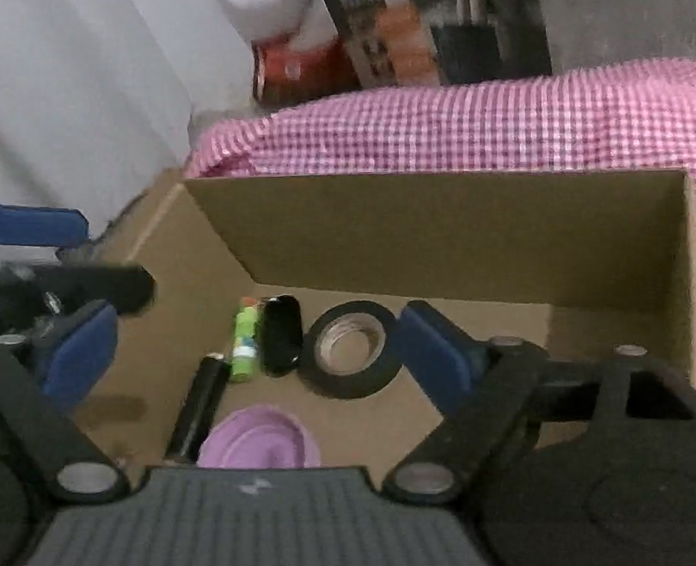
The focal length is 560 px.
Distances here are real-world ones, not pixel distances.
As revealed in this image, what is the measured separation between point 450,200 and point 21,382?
25.0cm

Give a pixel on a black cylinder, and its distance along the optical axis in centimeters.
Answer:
[197,409], 36.1 centimeters

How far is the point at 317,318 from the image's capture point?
1.281 ft

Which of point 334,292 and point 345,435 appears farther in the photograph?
point 334,292

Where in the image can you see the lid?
(258, 440)

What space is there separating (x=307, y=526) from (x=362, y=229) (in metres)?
0.290

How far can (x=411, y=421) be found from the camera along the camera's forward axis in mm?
322

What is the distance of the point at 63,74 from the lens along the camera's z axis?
122.5 cm

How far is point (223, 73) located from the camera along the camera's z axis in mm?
1529

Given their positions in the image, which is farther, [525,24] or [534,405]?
[525,24]

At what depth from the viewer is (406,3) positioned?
1005 millimetres

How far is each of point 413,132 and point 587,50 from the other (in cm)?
95.0

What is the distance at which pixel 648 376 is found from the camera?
87 millimetres

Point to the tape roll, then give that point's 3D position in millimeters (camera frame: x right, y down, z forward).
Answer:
(351, 347), at (3, 41, 366)

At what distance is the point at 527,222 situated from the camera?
0.953 ft

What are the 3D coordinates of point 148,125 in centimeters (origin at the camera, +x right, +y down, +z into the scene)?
(-52.7, -41.4, 144.4)

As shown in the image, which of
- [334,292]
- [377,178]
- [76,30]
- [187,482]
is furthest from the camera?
[76,30]

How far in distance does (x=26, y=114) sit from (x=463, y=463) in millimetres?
1395

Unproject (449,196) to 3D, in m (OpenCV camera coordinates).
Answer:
(0.053, -0.044, 0.297)

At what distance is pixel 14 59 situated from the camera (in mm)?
1107
